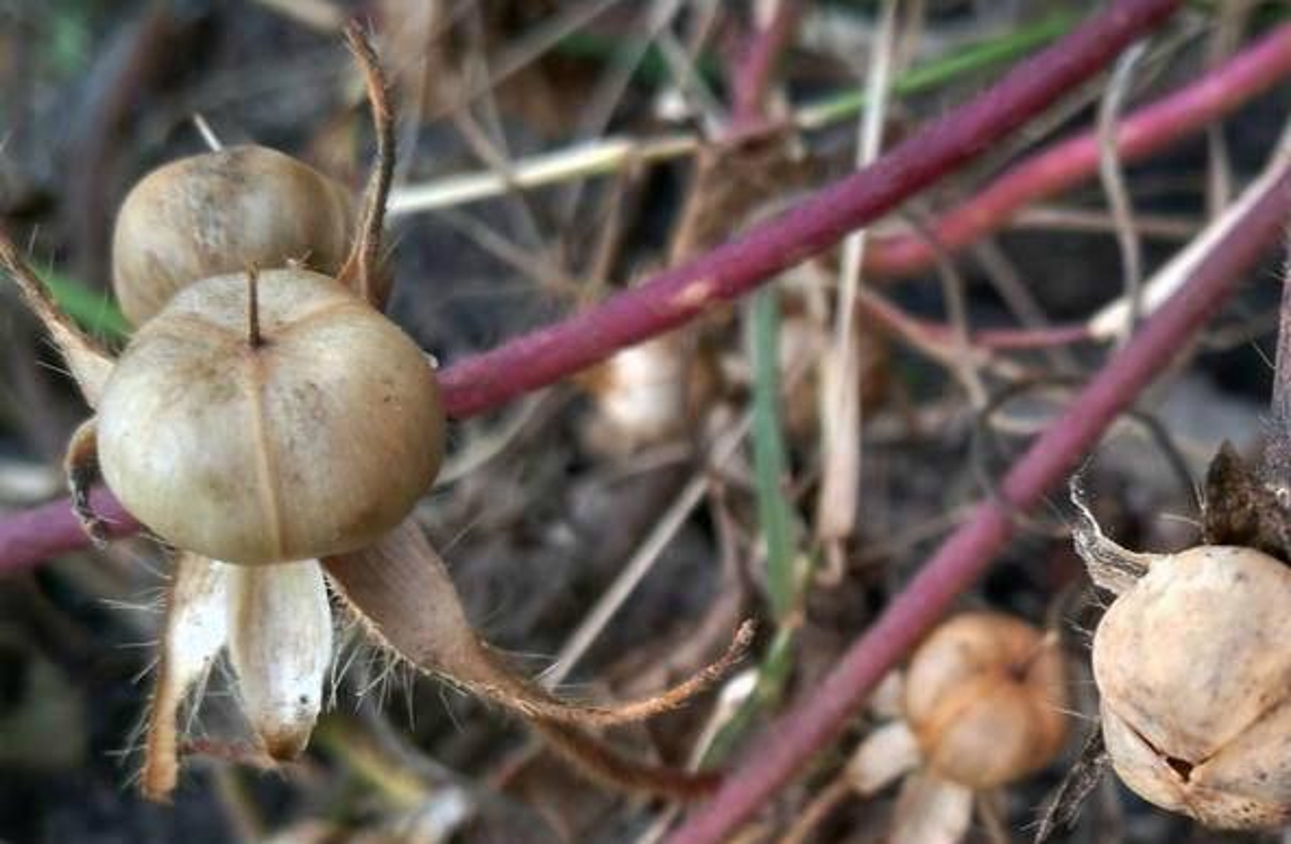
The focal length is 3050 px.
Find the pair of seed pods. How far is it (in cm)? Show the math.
Location: (260, 369)
Edges: (199, 155), (312, 557)
Span in pixels = sqrt((312 - 199)^2 + (557 - 155)^2) = 418 px
True span: about 1.2 cm
Depth = focal length * true span / span in pixels = 3050 * 1.2 / 418 = 8.8 cm
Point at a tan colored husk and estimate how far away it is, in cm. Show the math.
Location: (463, 659)
Edges: (328, 559), (712, 786)
Span in pixels = sqrt((712 - 328)^2 + (786 - 559)^2) = 446 px
True span: about 1.3 cm
Depth = focal length * true span / span in pixels = 3050 * 1.3 / 446 = 8.9 cm
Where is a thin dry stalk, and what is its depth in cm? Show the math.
Location: (1119, 182)
Edges: (1126, 51), (1128, 339)
Span in pixels = sqrt((1128 - 1126)^2 + (339 - 51)^2) = 288 px
True span: about 1.1 cm
Depth = focal length * true span / span in pixels = 3050 * 1.1 / 288 = 11.6 cm
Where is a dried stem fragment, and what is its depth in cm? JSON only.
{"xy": [378, 179], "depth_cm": 8.8}
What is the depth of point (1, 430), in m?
0.15
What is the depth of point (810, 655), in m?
0.12
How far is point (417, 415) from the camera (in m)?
0.09
